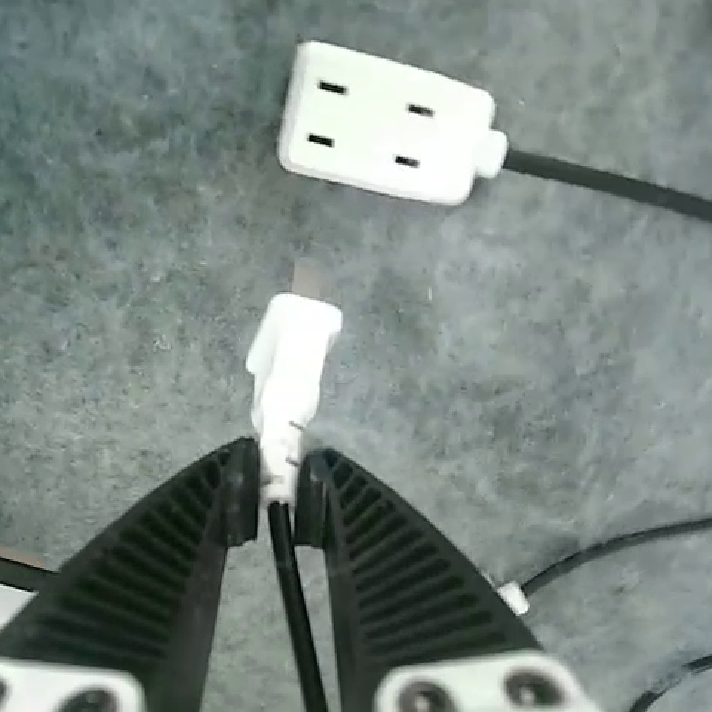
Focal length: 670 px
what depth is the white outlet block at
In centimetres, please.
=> around 16.0 cm
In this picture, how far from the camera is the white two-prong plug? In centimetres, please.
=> around 14.1 cm
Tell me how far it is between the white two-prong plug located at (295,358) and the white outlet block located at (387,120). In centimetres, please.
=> around 6.4 cm
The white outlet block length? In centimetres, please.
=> around 5.7 cm
